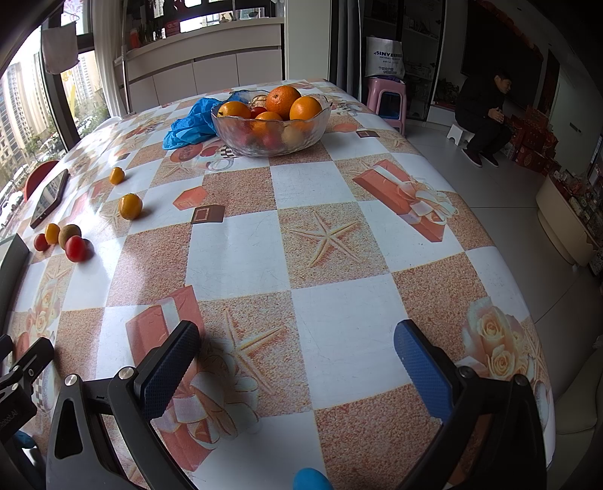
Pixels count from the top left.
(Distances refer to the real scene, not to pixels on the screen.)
The Euclidean distance from pixel (185, 92) to pixel (385, 245) measures 1.639 meters.
The Euclidean distance from pixel (469, 231) to pixel (179, 94) measures 1.683 meters.
The Euclidean distance from pixel (204, 153) to pixel (406, 280) measures 0.237 meters.
Out of pixel (358, 74) and pixel (385, 245), the one further from the camera is pixel (358, 74).
Between pixel (185, 92) and pixel (406, 280), the greater distance from the camera belongs to pixel (185, 92).
Of pixel (204, 153) and pixel (179, 94), the one nearer the lens is pixel (204, 153).
The z-distance from the camera to pixel (469, 231) is 0.146 meters.
